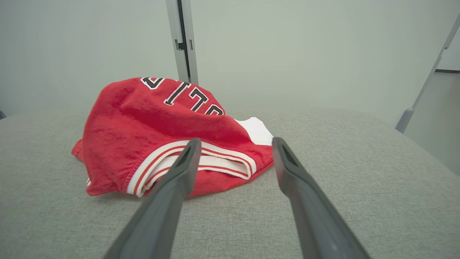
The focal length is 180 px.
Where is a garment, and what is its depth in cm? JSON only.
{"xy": [152, 112], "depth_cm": 21.5}
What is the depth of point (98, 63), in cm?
71.5
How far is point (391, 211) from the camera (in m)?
0.212
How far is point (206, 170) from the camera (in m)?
0.228
